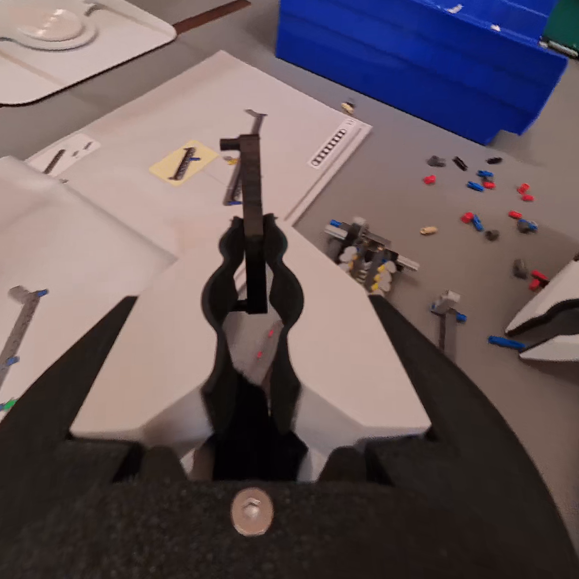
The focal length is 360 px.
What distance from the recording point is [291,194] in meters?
0.295

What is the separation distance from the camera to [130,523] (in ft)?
0.161

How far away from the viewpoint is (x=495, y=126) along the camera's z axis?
1.263ft

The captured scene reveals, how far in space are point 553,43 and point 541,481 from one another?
799 millimetres

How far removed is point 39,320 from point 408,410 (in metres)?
0.199

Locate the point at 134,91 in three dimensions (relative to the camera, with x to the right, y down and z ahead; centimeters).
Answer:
(-15.1, -19.1, 31.8)

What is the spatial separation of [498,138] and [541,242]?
152 mm

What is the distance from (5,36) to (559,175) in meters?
0.591

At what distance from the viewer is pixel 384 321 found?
91mm

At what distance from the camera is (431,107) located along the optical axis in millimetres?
392

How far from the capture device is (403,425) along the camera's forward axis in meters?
0.069

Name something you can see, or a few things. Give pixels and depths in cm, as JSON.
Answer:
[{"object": "instruction book", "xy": [128, 207], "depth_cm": 24.6}]

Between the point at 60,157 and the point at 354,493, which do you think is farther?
the point at 60,157

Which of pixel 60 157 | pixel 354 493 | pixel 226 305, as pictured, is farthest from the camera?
pixel 60 157

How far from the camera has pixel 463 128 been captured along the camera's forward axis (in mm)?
399

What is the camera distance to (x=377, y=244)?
0.267m

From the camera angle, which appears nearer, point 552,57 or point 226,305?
point 226,305

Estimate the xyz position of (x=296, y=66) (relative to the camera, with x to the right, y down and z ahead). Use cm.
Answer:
(0.6, -26.6, 40.8)
